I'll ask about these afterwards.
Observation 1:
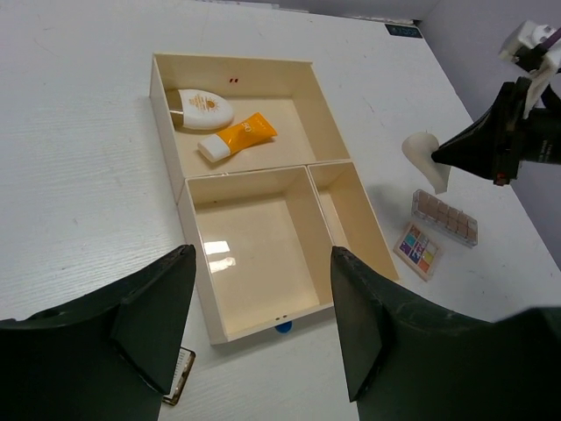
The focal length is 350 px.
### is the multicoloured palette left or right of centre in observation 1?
Right.

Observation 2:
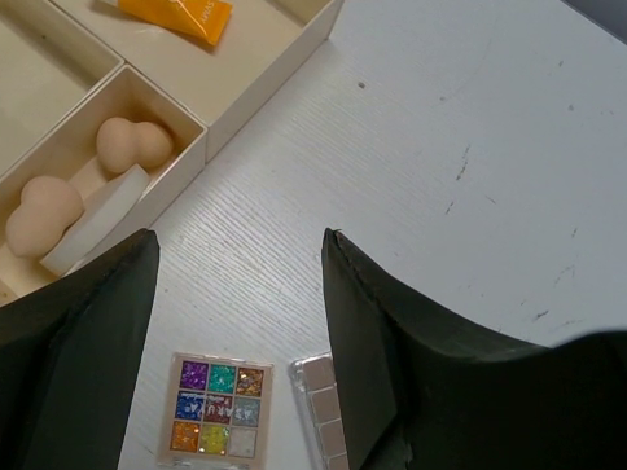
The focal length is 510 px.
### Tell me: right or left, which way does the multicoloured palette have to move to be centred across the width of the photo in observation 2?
Right.

